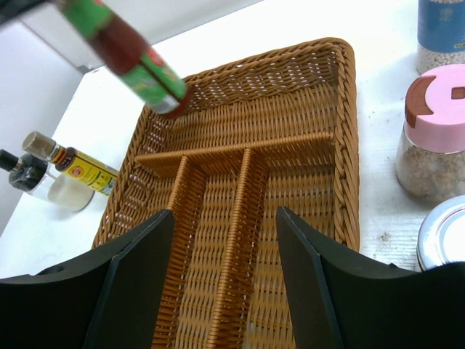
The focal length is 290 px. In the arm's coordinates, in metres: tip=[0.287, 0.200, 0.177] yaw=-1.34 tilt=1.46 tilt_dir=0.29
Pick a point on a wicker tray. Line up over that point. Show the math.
Wicker tray: at (294, 89)
Going straight down, the gripper lands at: (310, 276)
Gap right in the image: about 0.020 m (measured in the arm's xy plane; from this camera angle, the point appears left of the landing spot)
Gap up in the image: about 0.222 m
Image right, in the arm's axes = (cos(yaw), sin(yaw)) = (cos(-1.34), sin(-1.34)) = (0.229, -0.973)
Image up, in the arm's axes = (-sin(yaw), cos(yaw)) = (0.973, 0.229)
Move = gap right * image right + gap up * image up = 0.020 * (0.229, -0.973) + 0.222 * (0.973, 0.229) = (0.221, 0.031) m
New position = tip + move = (0.287, 0.200) + (0.221, 0.031) = (0.508, 0.231) m
Distance to move = sqrt(0.221^2 + 0.031^2) = 0.223 m
Lined up before moving (within 0.02 m)? 0.223 >= 0.02, so no
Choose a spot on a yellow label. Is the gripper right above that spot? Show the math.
Yellow label: at (89, 171)
Going straight down, the gripper lands at: (310, 276)
Gap right in the image: about -0.264 m
Gap up in the image: about 0.159 m
Image right, in the arm's axes = (cos(yaw), sin(yaw)) = (cos(-1.34), sin(-1.34)) = (0.229, -0.973)
Image up, in the arm's axes = (-sin(yaw), cos(yaw)) = (0.973, 0.229)
Move = gap right * image right + gap up * image up = -0.264 * (0.229, -0.973) + 0.159 * (0.973, 0.229) = (0.094, 0.293) m
New position = tip + move = (0.287, 0.200) + (0.094, 0.293) = (0.381, 0.493) m
Distance to move = sqrt(0.094^2 + 0.293^2) = 0.308 m
Lined up (within 0.02 m)? 0.308 >= 0.02, so no
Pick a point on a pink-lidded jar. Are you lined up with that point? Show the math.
Pink-lidded jar: at (430, 163)
Going straight down, the gripper lands at: (310, 276)
Gap right in the image: about 0.113 m
Gap up in the image: about 0.051 m
Image right, in the arm's axes = (cos(yaw), sin(yaw)) = (cos(-1.34), sin(-1.34)) = (0.229, -0.973)
Image up, in the arm's axes = (-sin(yaw), cos(yaw)) = (0.973, 0.229)
Move = gap right * image right + gap up * image up = 0.113 * (0.229, -0.973) + 0.051 * (0.973, 0.229) = (0.075, -0.098) m
New position = tip + move = (0.287, 0.200) + (0.075, -0.098) = (0.362, 0.102) m
Distance to move = sqrt(0.075^2 + (-0.098)^2) = 0.123 m
Lined up (within 0.02 m)? 0.123 >= 0.02, so no
